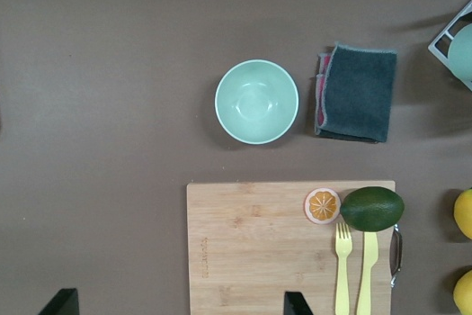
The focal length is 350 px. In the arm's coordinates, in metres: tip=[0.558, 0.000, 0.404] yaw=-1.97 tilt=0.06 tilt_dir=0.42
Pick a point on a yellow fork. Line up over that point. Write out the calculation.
Yellow fork: at (343, 243)
Going straight down, the gripper lands at: (209, 192)
Error right in the image ≈ 0.210 m
Error up in the image ≈ -0.082 m
Image right, in the arm's axes = (cos(yaw), sin(yaw)) = (cos(-1.97), sin(-1.97)) = (-0.389, -0.921)
Image up, in the arm's axes = (-sin(yaw), cos(yaw)) = (0.921, -0.389)
Move = error right · image right + error up · image up = 0.210 · (-0.389, -0.921) + (-0.082) · (0.921, -0.389) = (-0.157, -0.162) m
New position = tip + move = (0.558, 0.000) + (-0.157, -0.162) = (0.401, -0.162) m
Distance to move = √((-0.157)² + (-0.162)²) = 0.226 m
Lined up before the move (within 0.02 m)? 0.226 ≥ 0.02, so no
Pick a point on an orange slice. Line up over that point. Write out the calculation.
Orange slice: at (324, 202)
Going straight down, the gripper lands at: (209, 192)
Error right in the image ≈ 0.179 m
Error up in the image ≈ -0.016 m
Image right, in the arm's axes = (cos(yaw), sin(yaw)) = (cos(-1.97), sin(-1.97)) = (-0.389, -0.921)
Image up, in the arm's axes = (-sin(yaw), cos(yaw)) = (0.921, -0.389)
Move = error right · image right + error up · image up = 0.179 · (-0.389, -0.921) + (-0.016) · (0.921, -0.389) = (-0.084, -0.159) m
New position = tip + move = (0.558, 0.000) + (-0.084, -0.159) = (0.474, -0.159) m
Distance to move = √((-0.084)² + (-0.159)²) = 0.180 m
Lined up before the move (within 0.02 m)? 0.180 ≥ 0.02, so no
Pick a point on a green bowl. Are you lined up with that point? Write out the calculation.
Green bowl: at (255, 96)
Going straight down, the gripper lands at: (209, 192)
Error right in the image ≈ 0.072 m
Error up in the image ≈ 0.149 m
Image right, in the arm's axes = (cos(yaw), sin(yaw)) = (cos(-1.97), sin(-1.97)) = (-0.389, -0.921)
Image up, in the arm's axes = (-sin(yaw), cos(yaw)) = (0.921, -0.389)
Move = error right · image right + error up · image up = 0.072 · (-0.389, -0.921) + 0.149 · (0.921, -0.389) = (0.109, -0.124) m
New position = tip + move = (0.558, 0.000) + (0.109, -0.124) = (0.667, -0.124) m
Distance to move = √(0.109² + (-0.124)²) = 0.165 m
Lined up (within 0.02 m)? 0.165 ≥ 0.02, so no
